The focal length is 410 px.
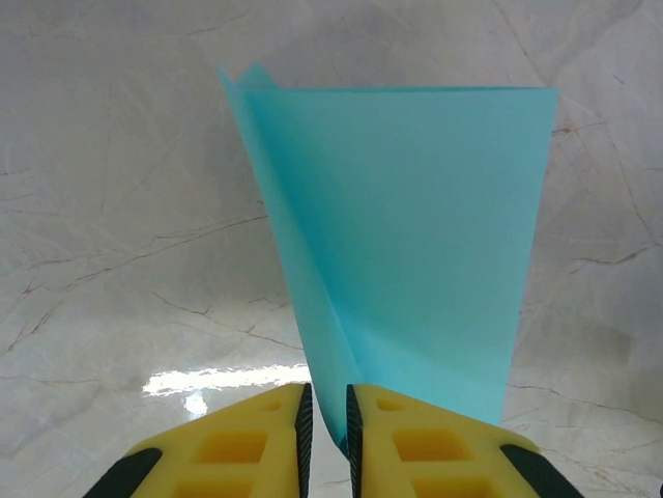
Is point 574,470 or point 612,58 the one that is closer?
point 612,58

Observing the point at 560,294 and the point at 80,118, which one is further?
the point at 560,294

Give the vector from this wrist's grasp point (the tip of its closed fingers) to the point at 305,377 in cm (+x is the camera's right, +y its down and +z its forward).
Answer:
(-0.8, 0.7, 4.3)

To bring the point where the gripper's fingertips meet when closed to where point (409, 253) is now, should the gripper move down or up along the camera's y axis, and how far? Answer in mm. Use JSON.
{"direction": "up", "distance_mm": 34}

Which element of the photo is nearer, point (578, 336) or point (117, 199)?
point (117, 199)

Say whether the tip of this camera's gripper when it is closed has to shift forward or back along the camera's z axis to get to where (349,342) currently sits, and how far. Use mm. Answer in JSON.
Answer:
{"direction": "forward", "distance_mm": 41}

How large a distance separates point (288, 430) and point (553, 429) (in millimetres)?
136

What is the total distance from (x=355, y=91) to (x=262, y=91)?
0.03 metres

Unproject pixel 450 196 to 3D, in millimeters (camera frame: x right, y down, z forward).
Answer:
(39, -17, 128)

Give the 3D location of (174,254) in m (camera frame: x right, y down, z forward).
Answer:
(-0.045, 0.001, 0.121)

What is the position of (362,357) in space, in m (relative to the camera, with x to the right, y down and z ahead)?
(0.012, 0.036, 0.135)

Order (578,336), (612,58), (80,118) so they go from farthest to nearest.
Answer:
(578,336) > (612,58) > (80,118)

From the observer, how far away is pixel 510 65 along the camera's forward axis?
0.12 metres

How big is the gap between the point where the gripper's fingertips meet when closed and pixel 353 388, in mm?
11

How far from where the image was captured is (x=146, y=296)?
0.12 meters

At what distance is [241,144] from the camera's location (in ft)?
0.39

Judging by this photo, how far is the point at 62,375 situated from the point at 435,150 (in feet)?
0.44

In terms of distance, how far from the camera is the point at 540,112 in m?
0.13

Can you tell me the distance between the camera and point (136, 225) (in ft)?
0.39

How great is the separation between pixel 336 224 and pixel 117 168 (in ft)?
0.21

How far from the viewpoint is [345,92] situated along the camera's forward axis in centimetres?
11.8

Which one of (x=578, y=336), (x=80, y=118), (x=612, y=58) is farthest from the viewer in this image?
(x=578, y=336)

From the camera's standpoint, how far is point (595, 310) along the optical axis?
5.84 inches

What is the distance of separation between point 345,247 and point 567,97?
0.284 ft

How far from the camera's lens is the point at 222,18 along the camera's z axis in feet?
0.36

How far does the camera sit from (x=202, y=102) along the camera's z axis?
0.372 ft

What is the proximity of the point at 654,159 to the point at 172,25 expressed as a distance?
0.16 m
